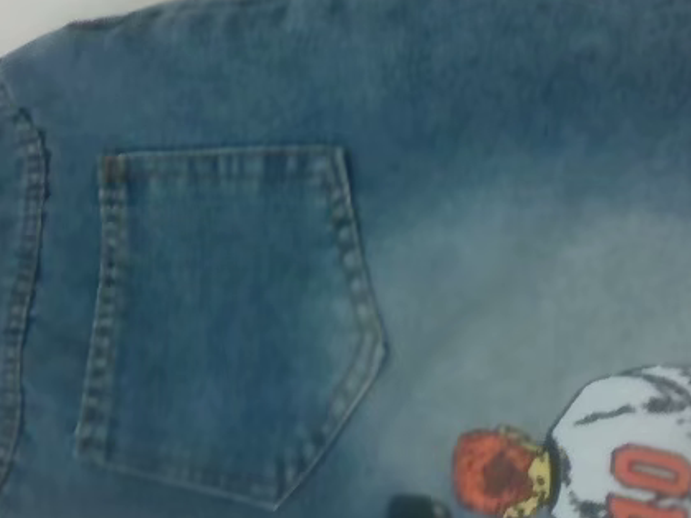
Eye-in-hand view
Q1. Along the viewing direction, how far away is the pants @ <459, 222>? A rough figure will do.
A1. 0.31 m.

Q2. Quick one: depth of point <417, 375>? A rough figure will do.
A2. 0.31 m.

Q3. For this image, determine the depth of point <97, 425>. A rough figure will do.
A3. 0.38 m.

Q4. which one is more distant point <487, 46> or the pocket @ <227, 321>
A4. The pocket @ <227, 321>.

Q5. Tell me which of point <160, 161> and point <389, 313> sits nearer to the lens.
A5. Point <389, 313>.

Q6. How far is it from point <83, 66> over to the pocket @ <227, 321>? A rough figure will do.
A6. 0.13 m.

